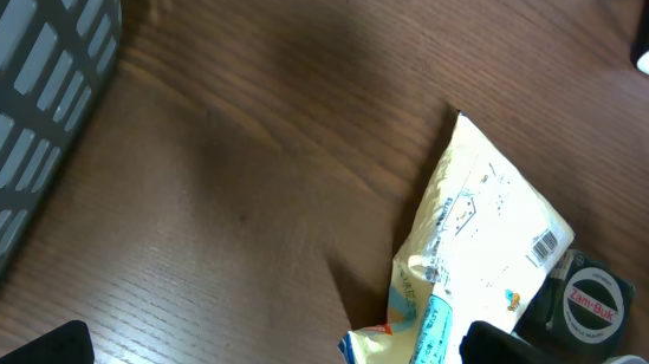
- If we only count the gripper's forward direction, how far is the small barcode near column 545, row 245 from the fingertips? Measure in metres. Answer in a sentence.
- Along where the gripper points, the separation between its tips and the small barcode near column 545, row 245 is 0.156 m.
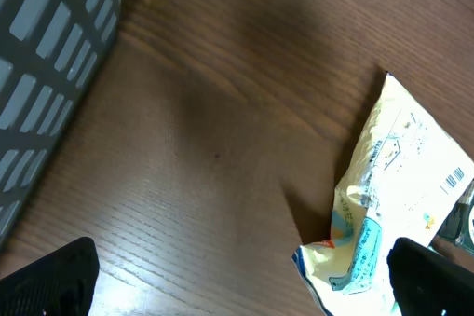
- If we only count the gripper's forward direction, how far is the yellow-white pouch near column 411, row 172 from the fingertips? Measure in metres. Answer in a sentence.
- Along where the gripper points, the separation between its tips and the yellow-white pouch near column 411, row 172 is 0.144 m.
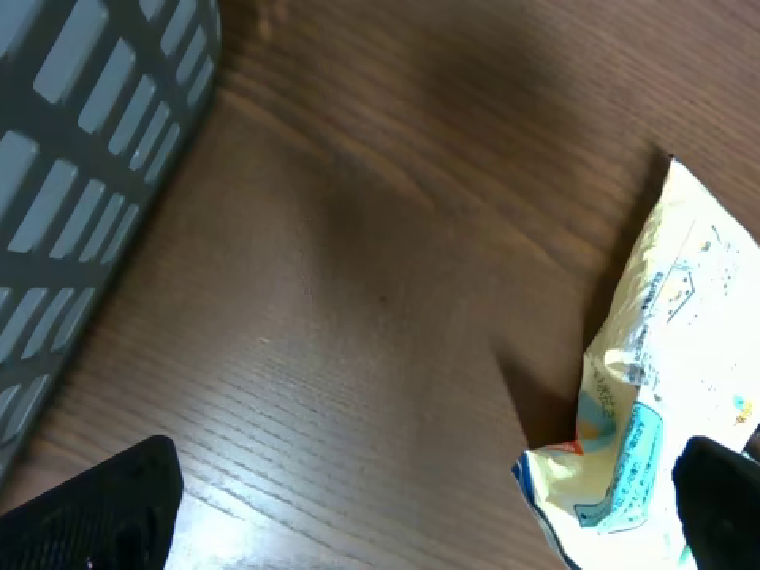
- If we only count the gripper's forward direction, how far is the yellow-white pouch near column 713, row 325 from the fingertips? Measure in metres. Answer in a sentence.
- Along where the gripper points, the separation between its tips and the yellow-white pouch near column 713, row 325 is 0.145 m.
